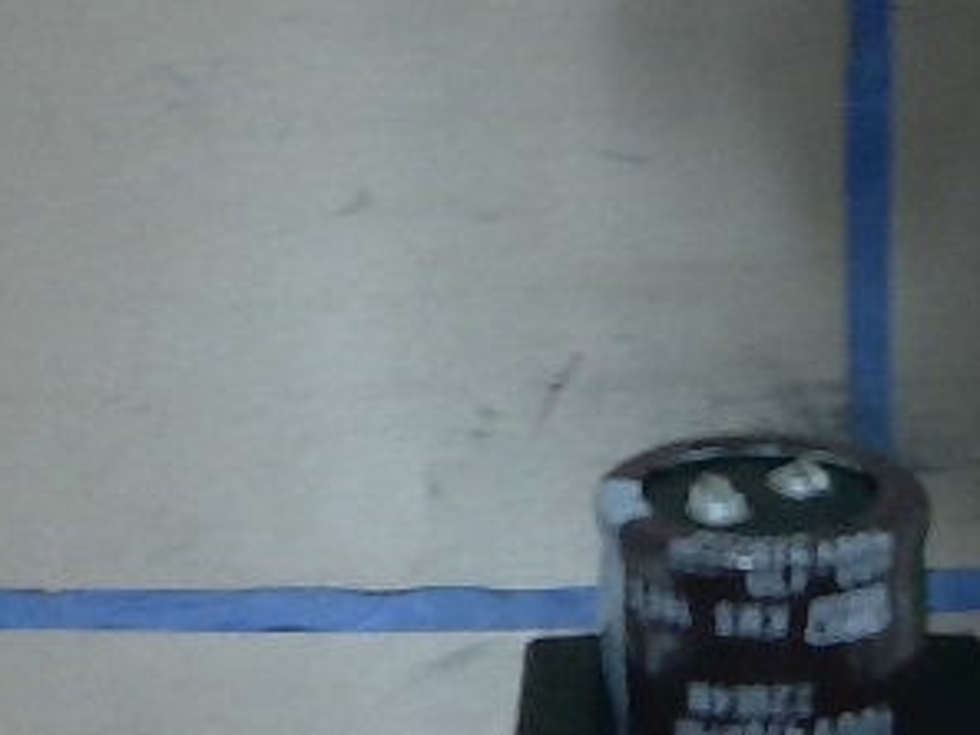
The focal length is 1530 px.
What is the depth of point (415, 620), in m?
0.36
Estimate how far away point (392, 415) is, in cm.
35.0
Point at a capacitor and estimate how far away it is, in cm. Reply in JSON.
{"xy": [766, 557], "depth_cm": 13.6}
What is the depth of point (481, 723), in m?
0.36
